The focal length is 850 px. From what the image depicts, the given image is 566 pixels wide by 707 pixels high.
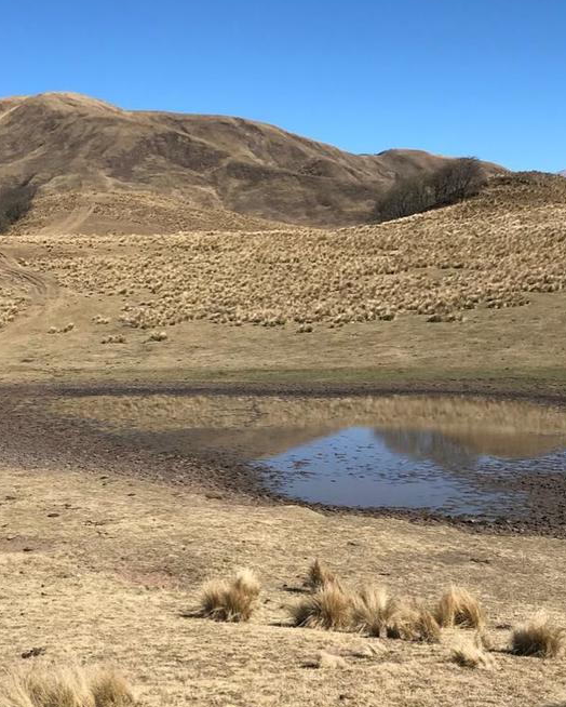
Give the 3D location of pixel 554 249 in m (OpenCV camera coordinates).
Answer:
(18.02, -6.91, 56.28)

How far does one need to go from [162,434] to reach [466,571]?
13320 millimetres

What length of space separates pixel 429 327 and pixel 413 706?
36.3 metres

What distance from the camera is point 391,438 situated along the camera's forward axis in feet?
75.8

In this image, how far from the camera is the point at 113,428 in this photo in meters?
25.4

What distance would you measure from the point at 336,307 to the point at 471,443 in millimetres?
27873

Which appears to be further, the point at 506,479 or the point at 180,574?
the point at 506,479

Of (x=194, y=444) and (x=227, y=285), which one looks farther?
(x=227, y=285)

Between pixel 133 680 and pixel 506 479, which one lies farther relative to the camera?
pixel 506 479

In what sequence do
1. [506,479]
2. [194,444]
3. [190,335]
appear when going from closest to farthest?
[506,479], [194,444], [190,335]

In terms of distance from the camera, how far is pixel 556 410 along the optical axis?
25.9 meters

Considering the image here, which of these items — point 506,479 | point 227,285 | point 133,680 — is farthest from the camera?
point 227,285

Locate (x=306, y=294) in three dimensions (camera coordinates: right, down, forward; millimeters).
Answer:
(1477, -3731, 53877)

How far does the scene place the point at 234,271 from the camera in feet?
206

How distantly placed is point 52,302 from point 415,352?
96.1 feet

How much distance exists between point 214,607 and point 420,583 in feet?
10.4

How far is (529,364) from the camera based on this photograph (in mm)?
34003

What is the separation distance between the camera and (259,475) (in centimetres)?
1941

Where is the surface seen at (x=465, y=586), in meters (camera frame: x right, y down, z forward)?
(2.54, 3.24, 11.78)

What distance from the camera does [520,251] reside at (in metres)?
57.4

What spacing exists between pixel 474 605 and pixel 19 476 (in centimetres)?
1277

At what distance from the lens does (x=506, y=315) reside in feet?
140

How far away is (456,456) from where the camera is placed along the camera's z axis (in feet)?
68.1
